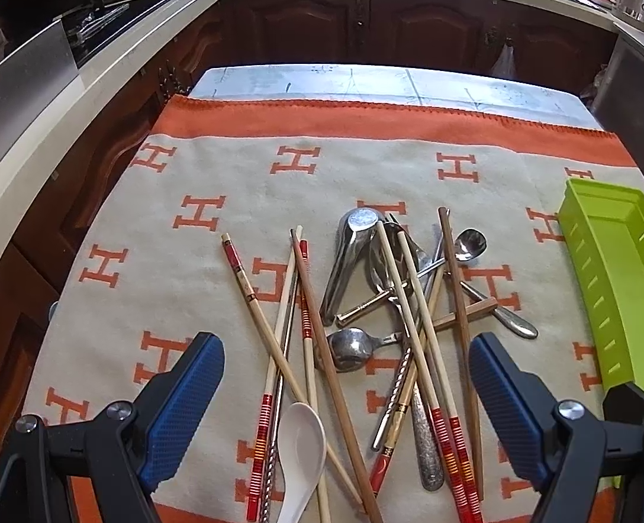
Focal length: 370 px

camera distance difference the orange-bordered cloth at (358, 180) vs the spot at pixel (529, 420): 0.281 m
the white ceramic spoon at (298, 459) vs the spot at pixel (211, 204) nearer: the white ceramic spoon at (298, 459)
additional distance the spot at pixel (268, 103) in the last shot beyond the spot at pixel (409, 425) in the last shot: 0.214 m
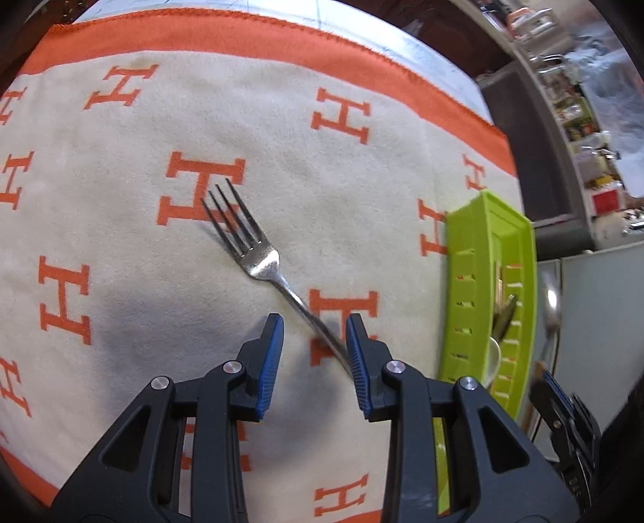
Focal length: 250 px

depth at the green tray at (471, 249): 0.161 m
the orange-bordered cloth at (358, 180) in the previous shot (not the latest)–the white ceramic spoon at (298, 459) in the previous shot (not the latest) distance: 0.257 m
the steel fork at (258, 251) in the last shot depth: 0.128 m
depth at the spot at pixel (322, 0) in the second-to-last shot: 0.737 m
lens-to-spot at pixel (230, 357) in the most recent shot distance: 0.116 m
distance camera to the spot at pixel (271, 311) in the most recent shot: 0.127 m
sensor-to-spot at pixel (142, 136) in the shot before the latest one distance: 0.500 m
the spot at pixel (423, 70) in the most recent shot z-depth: 0.239 m
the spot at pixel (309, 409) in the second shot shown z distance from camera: 0.126 m
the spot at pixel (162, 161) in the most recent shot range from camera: 0.115 m
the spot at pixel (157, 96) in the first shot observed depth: 0.518 m
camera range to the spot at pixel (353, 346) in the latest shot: 0.098 m
